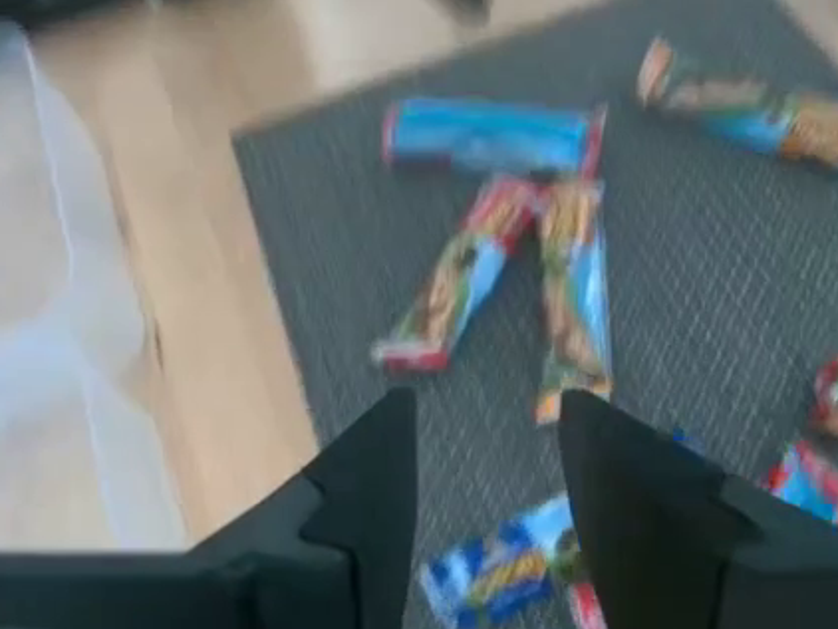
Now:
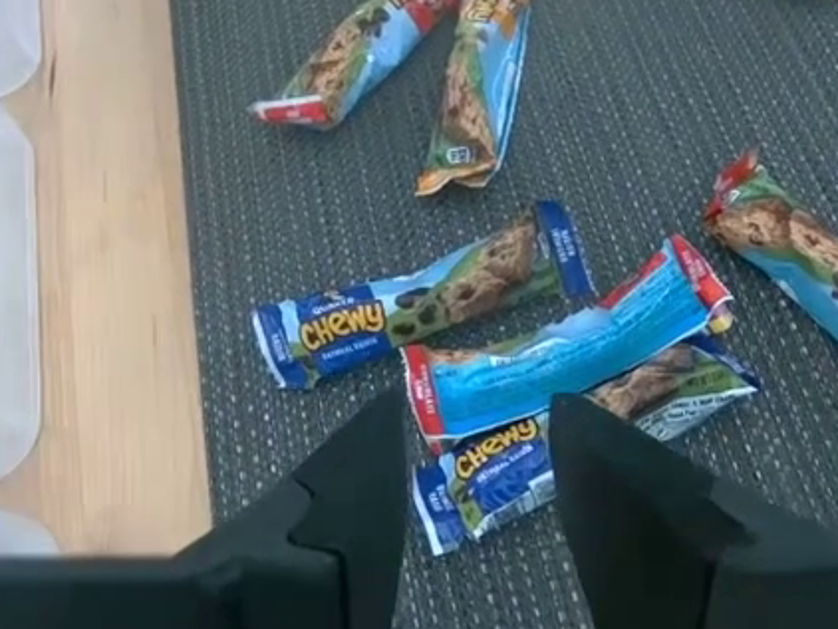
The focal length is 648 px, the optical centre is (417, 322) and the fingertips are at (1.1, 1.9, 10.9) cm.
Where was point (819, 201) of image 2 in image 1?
out of view
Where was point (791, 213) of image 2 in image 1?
out of view
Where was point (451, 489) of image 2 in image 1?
out of view
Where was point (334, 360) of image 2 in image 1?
[504, 607]
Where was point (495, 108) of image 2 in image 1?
[594, 324]
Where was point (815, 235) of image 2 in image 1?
out of view
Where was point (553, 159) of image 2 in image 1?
[652, 365]
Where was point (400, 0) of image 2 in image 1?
[489, 235]
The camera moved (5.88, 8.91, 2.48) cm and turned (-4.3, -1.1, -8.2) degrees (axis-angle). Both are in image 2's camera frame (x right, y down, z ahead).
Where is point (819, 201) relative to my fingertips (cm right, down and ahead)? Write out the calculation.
In image 1: out of view, so can't triangulate
Estimated depth ≈ 27.8 cm
Right of the camera ≈ 17.4 cm
Down from the camera ≈ -5.2 cm
Offset = (right, down, depth) - fingertips = (17.4, -5.2, 27.8) - (1.1, 1.9, 10.9) = (16.3, -7.1, 16.9) cm
Would the fingertips close on that exact spot? no
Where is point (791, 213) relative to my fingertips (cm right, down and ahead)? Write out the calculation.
In image 1: out of view, so can't triangulate
Estimated depth ≈ 24.9 cm
Right of the camera = (x - centre x) * depth / focal length = (791 - 417) * 24.9 / 648 = 14.4 cm
Down from the camera = (y - centre y) * depth / focal length = (213 - 322) * 24.9 / 648 = -4.2 cm
Offset = (right, down, depth) - fingertips = (14.4, -4.2, 24.9) - (1.1, 1.9, 10.9) = (13.3, -6.1, 14.0) cm
Would the fingertips close on that exact spot? no
